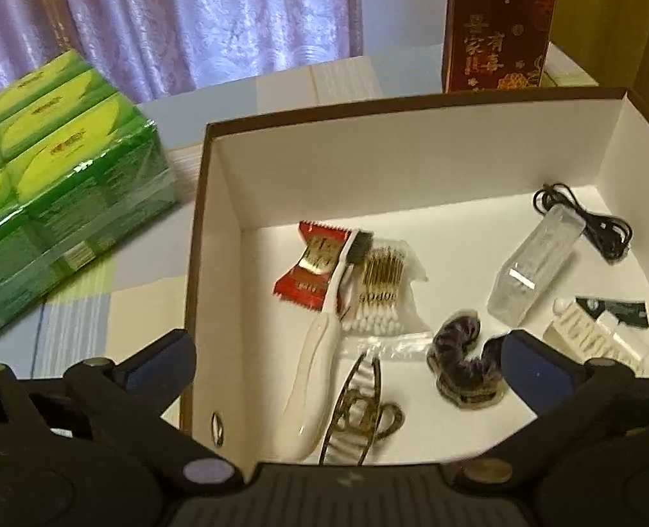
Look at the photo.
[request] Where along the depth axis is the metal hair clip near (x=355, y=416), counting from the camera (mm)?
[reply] The depth is 285 mm.
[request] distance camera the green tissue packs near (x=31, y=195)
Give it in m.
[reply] Roughly 0.324 m from the viewpoint.
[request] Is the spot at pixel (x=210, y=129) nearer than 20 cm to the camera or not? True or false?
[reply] false
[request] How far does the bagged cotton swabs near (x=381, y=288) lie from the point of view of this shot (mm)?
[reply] Close to 329 mm.
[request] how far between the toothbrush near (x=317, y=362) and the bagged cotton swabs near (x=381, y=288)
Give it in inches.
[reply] That's roughly 2.7 in.
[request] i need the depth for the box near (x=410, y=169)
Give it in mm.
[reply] 368 mm or so.
